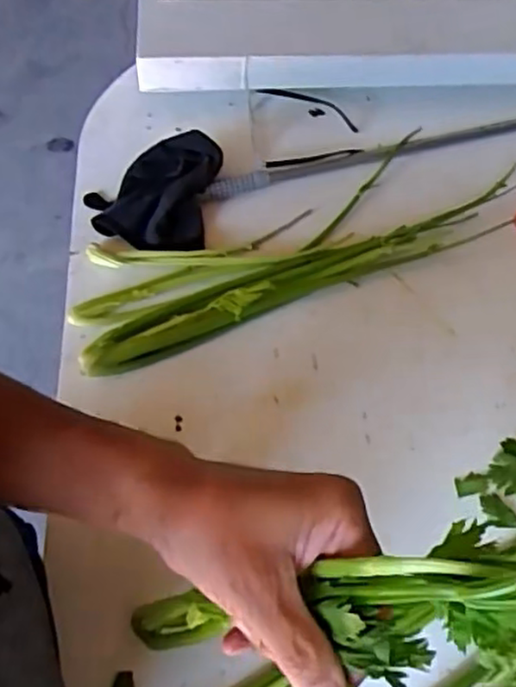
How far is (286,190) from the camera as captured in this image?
76.8 centimetres

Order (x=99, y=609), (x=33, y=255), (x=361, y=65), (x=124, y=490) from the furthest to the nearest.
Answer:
(x=33, y=255)
(x=361, y=65)
(x=99, y=609)
(x=124, y=490)

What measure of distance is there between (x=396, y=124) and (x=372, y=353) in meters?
0.339

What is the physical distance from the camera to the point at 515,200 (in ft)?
2.322

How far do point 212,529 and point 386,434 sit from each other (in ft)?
1.178

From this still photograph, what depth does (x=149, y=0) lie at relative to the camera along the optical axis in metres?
0.772

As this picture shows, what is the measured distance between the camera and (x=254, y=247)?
721 mm

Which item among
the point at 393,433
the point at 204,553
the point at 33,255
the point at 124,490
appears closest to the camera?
the point at 204,553

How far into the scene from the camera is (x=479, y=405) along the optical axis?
0.651m

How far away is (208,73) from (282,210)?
0.185 meters

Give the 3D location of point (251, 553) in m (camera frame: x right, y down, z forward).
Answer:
(-0.002, 0.088, 0.309)

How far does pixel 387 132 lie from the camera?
846mm

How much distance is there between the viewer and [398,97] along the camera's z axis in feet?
2.628

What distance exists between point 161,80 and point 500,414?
529 mm

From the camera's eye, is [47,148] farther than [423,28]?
Yes

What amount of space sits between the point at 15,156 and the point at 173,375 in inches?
53.94

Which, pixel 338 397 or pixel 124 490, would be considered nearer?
pixel 124 490

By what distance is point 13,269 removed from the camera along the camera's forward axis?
1.671m

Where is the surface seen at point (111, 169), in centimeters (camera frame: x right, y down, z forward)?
(-16.7, -20.4, 76.9)

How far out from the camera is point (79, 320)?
0.688 meters

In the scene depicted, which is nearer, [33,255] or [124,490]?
[124,490]

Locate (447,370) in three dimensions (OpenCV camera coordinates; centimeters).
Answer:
(18.8, 2.3, 66.9)

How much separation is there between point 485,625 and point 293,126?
659 millimetres
